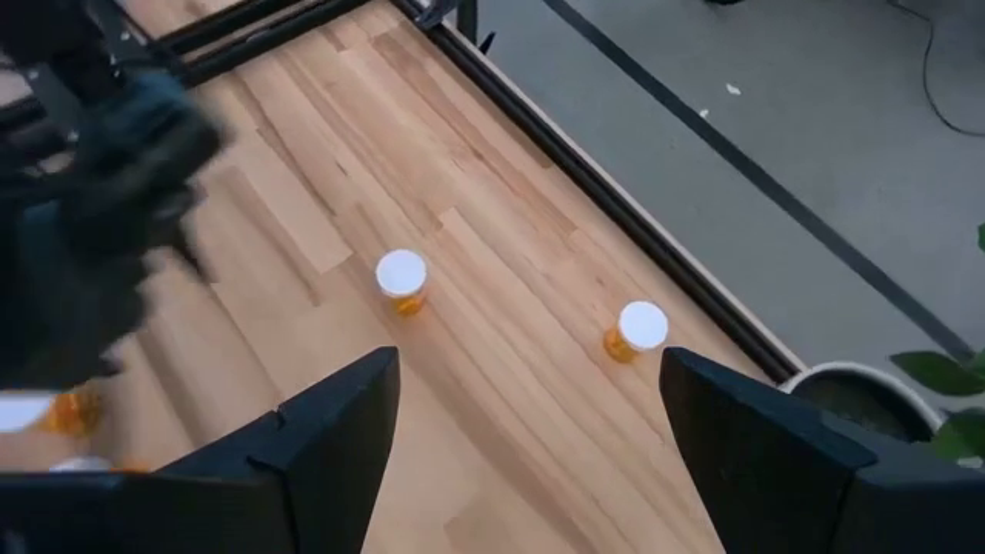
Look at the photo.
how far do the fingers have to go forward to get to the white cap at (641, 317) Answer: The remaining forward travel before the fingers are even with the white cap at (641, 317) is 0.317 metres.
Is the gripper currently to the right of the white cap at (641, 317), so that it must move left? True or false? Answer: False
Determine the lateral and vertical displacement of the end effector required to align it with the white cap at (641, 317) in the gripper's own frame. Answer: To line the gripper up with the white cap at (641, 317) in its own frame, it should move 0.127 metres to the right and 0.136 metres down.
